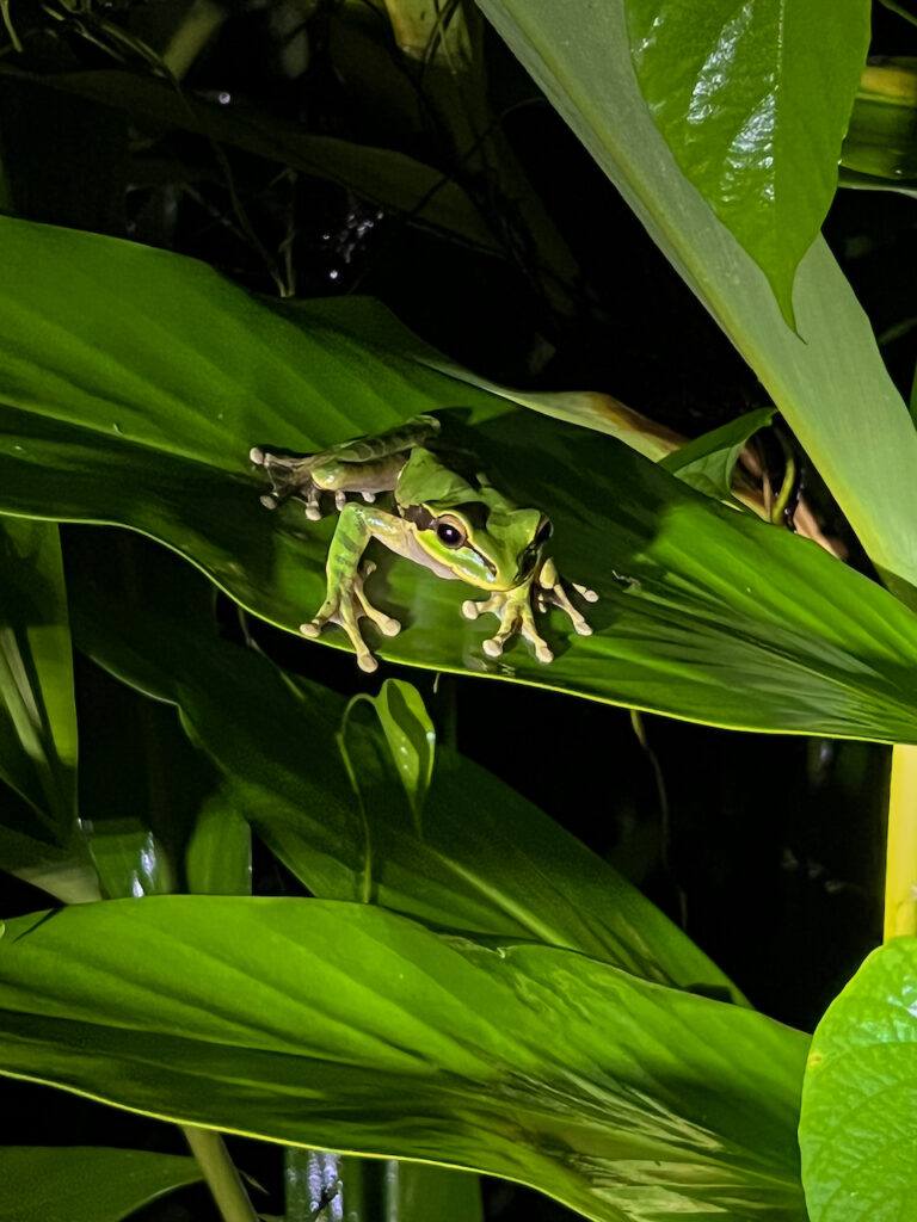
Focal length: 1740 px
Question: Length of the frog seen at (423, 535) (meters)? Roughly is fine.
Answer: 0.06 m.

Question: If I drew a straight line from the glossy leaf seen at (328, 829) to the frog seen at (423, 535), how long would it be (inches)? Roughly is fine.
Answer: 2 in.

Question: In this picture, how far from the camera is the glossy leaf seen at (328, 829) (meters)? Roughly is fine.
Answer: 0.28 m.

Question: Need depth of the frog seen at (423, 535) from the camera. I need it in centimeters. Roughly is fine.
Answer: 27 cm.

